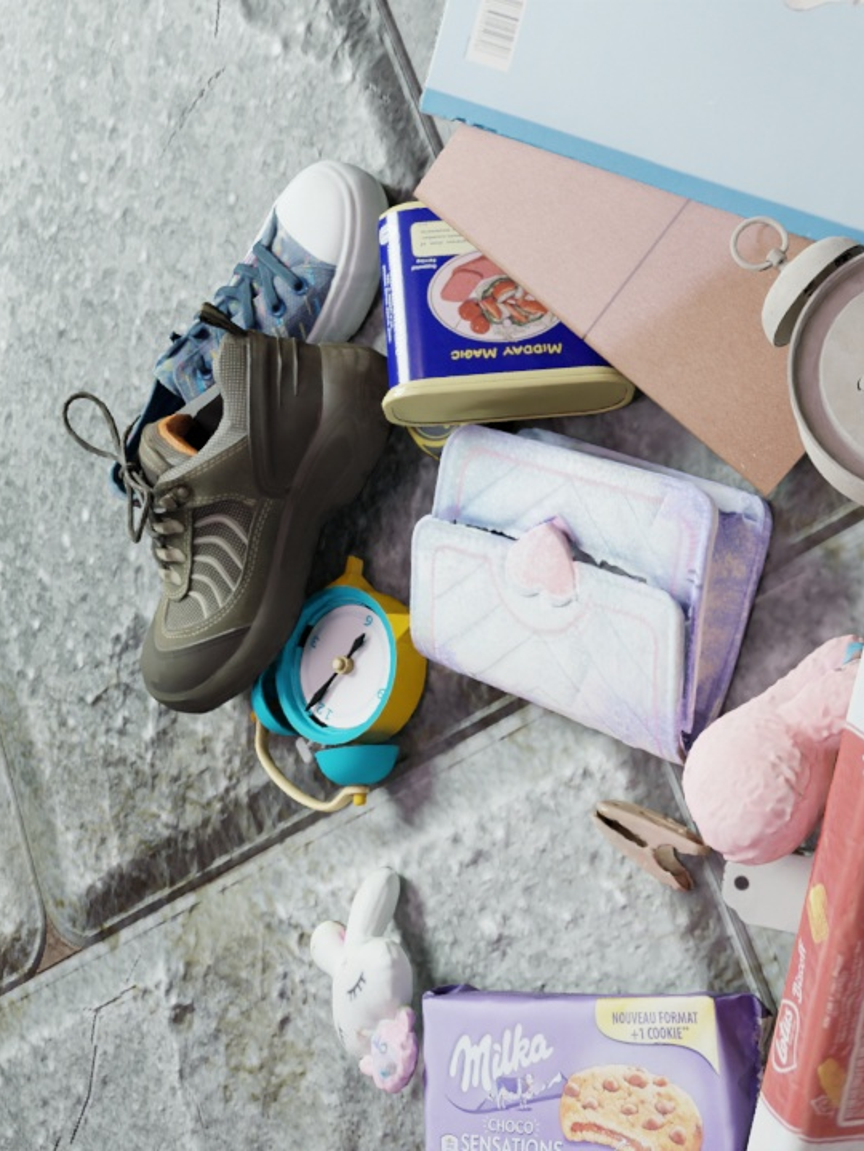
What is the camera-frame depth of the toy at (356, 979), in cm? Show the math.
Edges: (366, 876), (398, 1093)
Physical size across the line of sight ~ 11.3 cm
Size in the image = sqrt((398 - 366)**2 + (1093 - 876)**2) = 219 px
Focal length ~ 1470 px
Depth = focal length * physical size / size in the image = 1470 * 11.3 / 219 = 75.8 cm
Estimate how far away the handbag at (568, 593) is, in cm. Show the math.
Edges: (411, 532), (741, 643)
Physical size across the line of sight ~ 16.1 cm
Size in the image = sqrt((741 - 411)**2 + (643 - 532)**2) = 348 px
Depth = focal length * physical size / size in the image = 1470 * 16.1 / 348 = 68.0 cm
